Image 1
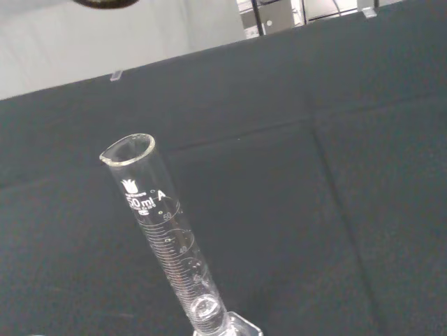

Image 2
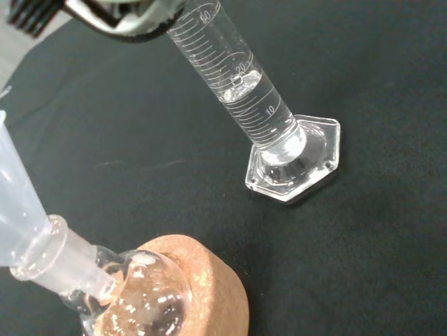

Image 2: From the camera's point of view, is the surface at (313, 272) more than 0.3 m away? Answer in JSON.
{"value": false}
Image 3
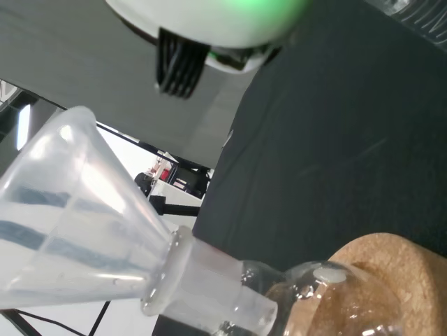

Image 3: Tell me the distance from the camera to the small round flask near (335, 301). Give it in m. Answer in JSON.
{"value_m": 0.128}
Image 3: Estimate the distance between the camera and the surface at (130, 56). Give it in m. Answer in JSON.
{"value_m": 1.646}
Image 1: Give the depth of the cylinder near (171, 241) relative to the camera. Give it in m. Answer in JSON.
{"value_m": 0.249}
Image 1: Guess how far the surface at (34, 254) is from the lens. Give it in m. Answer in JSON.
{"value_m": 0.485}
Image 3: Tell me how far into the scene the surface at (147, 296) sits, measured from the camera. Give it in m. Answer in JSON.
{"value_m": 0.117}
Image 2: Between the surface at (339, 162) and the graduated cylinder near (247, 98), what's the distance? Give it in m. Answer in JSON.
{"value_m": 0.062}
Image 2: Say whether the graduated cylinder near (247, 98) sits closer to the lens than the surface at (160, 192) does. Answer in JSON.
{"value": true}
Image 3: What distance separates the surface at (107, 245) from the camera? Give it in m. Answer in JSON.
{"value_m": 0.110}
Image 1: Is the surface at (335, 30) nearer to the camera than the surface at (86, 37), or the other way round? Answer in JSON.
{"value": "surface at (335, 30)"}
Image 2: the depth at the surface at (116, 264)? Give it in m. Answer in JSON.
{"value_m": 0.185}
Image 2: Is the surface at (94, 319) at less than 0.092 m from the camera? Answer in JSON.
{"value": false}
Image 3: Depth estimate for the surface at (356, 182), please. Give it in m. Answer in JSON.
{"value_m": 0.243}
